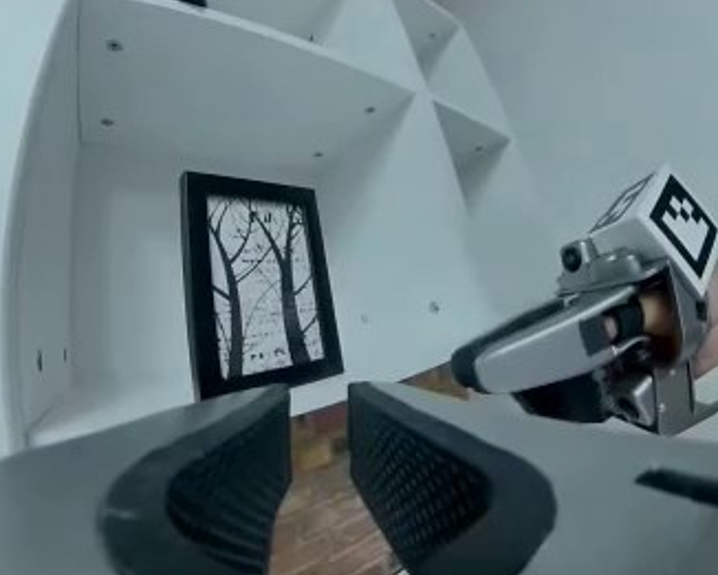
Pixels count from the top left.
1. Which is the far one, the spot at (305, 510) or the spot at (120, 258)?
The spot at (305, 510).
2. Which is the far one, the spot at (556, 320) or the spot at (549, 210)?
The spot at (549, 210).
3. Which is the far one, the spot at (247, 261) or the spot at (454, 256)?
The spot at (454, 256).
4. How far would I have to move to get from the spot at (305, 510) to the spot at (454, 256) in a straight line? A rough figure will do.
51 centimeters.
5. How far would I have to move to get from the spot at (247, 261) to the spot at (227, 316) in a straight line? A rough figure will do.
4 centimeters.
